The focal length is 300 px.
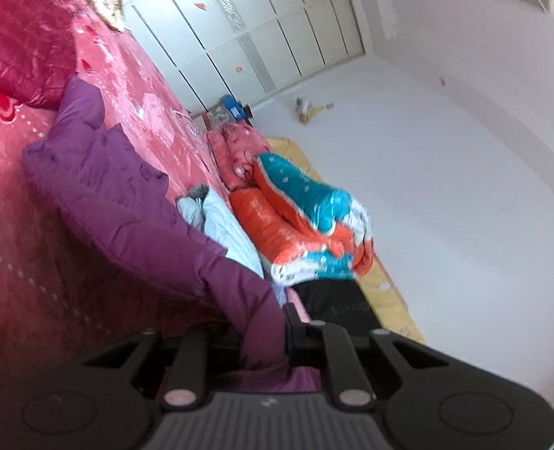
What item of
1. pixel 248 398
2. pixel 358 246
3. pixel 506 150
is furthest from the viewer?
pixel 506 150

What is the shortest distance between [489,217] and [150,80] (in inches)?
77.73

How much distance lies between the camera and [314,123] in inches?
93.76

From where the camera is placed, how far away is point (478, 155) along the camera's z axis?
1730 mm

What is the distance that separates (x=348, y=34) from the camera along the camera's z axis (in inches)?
99.92

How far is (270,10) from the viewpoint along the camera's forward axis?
2.183 metres

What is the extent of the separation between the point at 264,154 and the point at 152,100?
673 millimetres

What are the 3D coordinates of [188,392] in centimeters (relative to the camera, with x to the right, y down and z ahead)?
(-2.1, 3.9, 6.0)

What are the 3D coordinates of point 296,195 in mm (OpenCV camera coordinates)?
(76, -117, 1174)

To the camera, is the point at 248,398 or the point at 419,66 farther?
the point at 419,66

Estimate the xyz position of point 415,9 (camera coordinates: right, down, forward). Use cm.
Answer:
(117.0, -183.4, 182.6)

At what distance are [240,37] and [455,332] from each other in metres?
2.726

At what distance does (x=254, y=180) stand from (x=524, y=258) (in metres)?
1.609

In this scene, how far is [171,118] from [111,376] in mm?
1302

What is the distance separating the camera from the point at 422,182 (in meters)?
1.778

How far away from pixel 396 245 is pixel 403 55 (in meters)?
1.943

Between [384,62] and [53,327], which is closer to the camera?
[53,327]

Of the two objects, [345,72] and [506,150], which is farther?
[345,72]

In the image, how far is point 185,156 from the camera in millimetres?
1079

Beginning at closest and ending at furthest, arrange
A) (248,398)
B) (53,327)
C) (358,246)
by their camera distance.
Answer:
(248,398), (53,327), (358,246)

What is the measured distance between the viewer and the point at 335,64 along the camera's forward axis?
2740 millimetres

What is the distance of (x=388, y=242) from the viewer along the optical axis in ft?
5.395

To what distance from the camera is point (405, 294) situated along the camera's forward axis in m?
1.449
